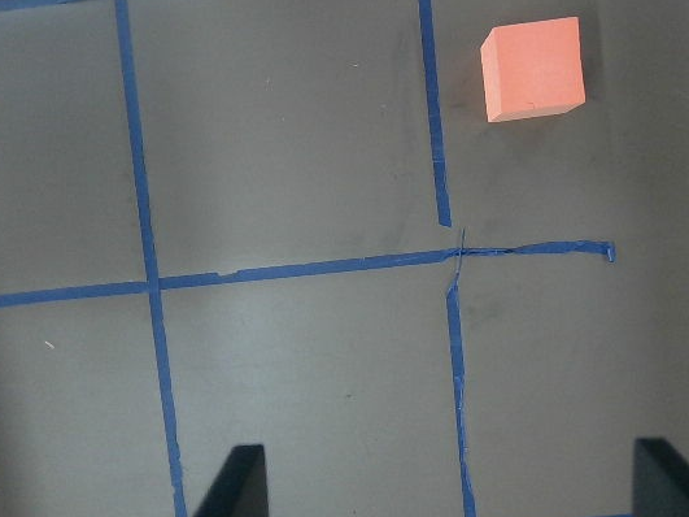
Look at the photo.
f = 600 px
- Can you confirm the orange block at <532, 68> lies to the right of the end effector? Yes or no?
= Yes
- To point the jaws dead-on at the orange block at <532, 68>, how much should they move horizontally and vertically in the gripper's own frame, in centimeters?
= right by 7.9; up by 15.0
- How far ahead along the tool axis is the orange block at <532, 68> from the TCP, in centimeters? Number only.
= 28.5
